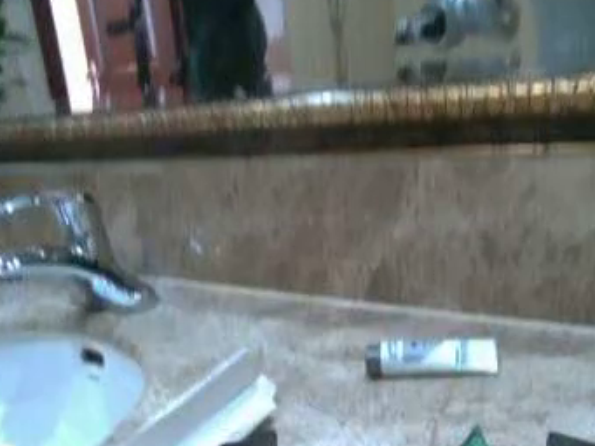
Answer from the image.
Query: Tell me how far into the scene the spot at 300,211 sits, measured from the camera.
A. 17.2 cm
B. 65.7 cm
C. 33.6 cm
D. 8.8 cm
Result: B
Query: Is the spot at 232,124 nearer to the camera than the crumpled white tissue near 182,438, or the other way round?
A. the spot at 232,124
B. the crumpled white tissue near 182,438
Result: B
Query: I want to know how far the small white tube near 430,356 is from the camera.
A. 48.2 cm
B. 88.1 cm
Result: A
Query: Kindly provide the distance between the crumpled white tissue near 182,438 and the spot at 274,215.
A. 28.5 cm
B. 19.6 cm
C. 41.5 cm
D. 13.5 cm
Result: A
Query: Between the spot at 302,7 and the spot at 274,215, which is further from where the shot was taken?
A. the spot at 302,7
B. the spot at 274,215
Result: A
